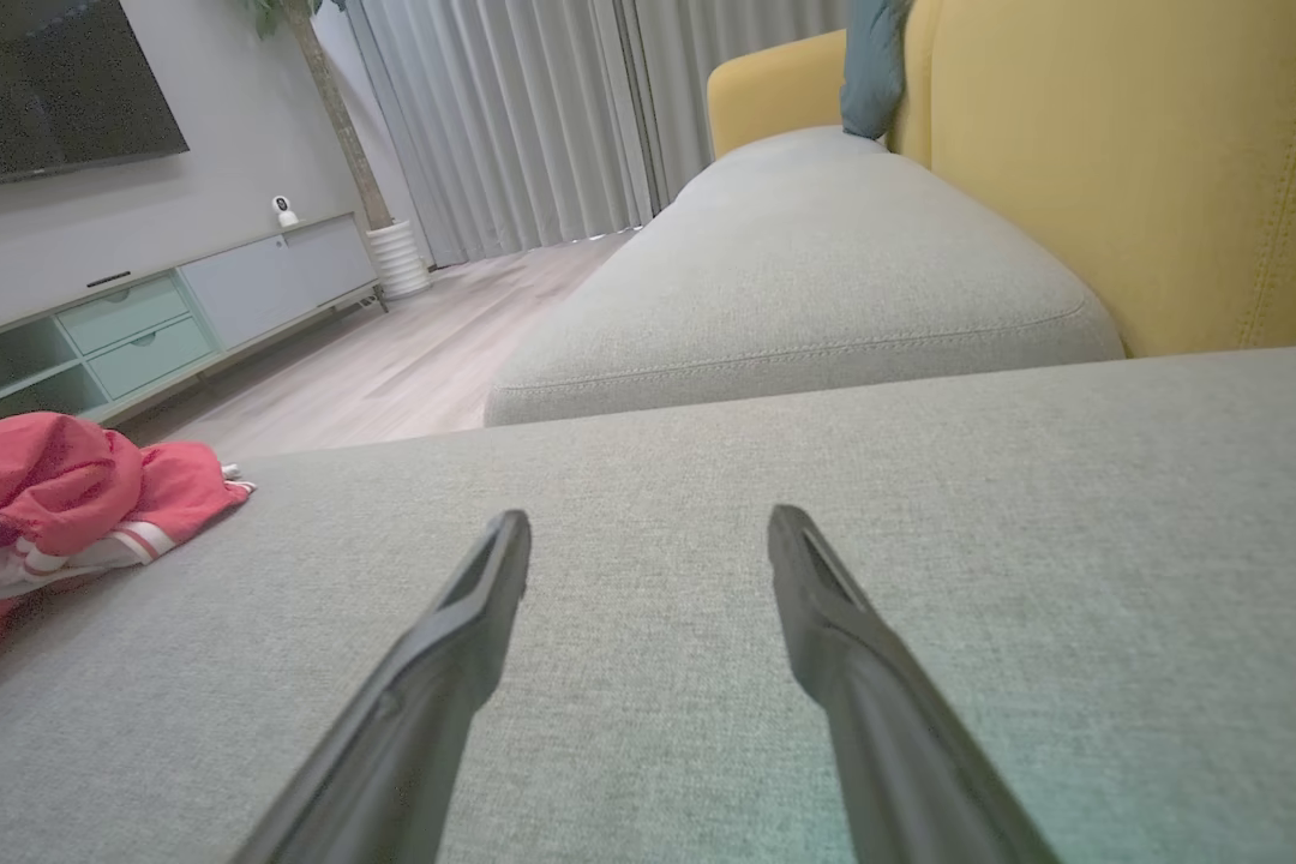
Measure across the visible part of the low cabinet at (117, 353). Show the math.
Physical size ≈ 37.2 cm
Endpoints: (95, 293), (139, 409)
Size in the image = √((139 − 95)² + (409 − 293)²) = 124 px
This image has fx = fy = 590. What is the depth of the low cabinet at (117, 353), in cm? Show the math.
Depth = focal length × physical size / size in the image = 590 × 37.2 / 124 = 177.0 cm
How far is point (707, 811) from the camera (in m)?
0.125
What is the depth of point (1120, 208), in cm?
45.4
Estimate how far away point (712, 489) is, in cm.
23.6
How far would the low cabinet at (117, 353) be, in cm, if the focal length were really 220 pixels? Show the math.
Depth = focal length × physical size / size in the image = 220 × 37.2 / 124 = 66.0 cm
